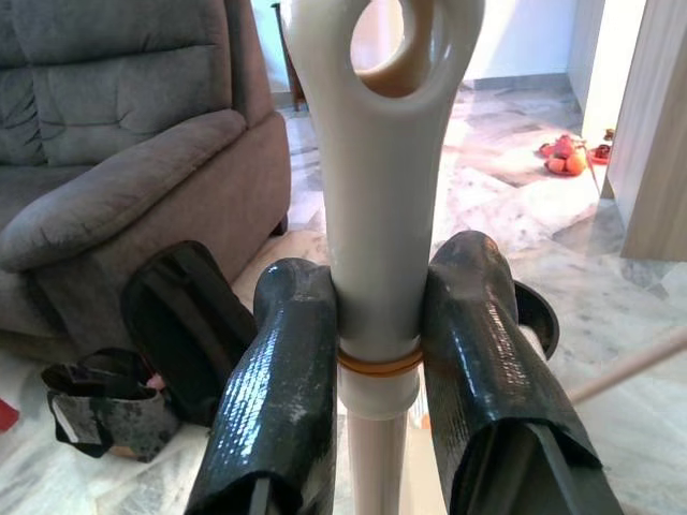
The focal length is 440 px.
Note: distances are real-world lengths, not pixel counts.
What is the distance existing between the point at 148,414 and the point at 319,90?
97.4cm

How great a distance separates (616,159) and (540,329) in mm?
918

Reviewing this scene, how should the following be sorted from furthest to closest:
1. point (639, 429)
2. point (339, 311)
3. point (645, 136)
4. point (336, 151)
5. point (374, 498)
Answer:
1. point (645, 136)
2. point (639, 429)
3. point (374, 498)
4. point (339, 311)
5. point (336, 151)

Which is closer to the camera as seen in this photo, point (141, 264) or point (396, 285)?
point (396, 285)

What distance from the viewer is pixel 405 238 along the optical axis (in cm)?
7.9

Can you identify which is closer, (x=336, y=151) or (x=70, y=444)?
(x=336, y=151)

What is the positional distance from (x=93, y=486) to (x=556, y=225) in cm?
145.1

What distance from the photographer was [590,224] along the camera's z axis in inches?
55.57

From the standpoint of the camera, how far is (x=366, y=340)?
0.09 m

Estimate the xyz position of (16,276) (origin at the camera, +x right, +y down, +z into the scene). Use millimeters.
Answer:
(-670, 40, 881)

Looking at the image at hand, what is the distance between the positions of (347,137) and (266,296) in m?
0.04

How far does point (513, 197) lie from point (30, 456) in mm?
1628

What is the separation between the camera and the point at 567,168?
5.557 feet

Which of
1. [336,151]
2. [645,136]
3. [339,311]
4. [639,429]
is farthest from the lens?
[645,136]

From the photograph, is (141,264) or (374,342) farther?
(141,264)

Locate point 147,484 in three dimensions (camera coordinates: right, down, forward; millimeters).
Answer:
(-409, 469, 891)

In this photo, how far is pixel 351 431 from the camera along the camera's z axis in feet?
0.41

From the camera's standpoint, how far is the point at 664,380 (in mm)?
915

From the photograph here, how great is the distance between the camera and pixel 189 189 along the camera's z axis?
101.0cm

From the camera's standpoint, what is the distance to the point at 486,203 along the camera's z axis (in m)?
1.62

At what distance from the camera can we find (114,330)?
0.90 m

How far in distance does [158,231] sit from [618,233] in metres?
1.32

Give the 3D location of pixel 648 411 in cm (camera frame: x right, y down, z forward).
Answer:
(60.8, 31.2, 87.1)
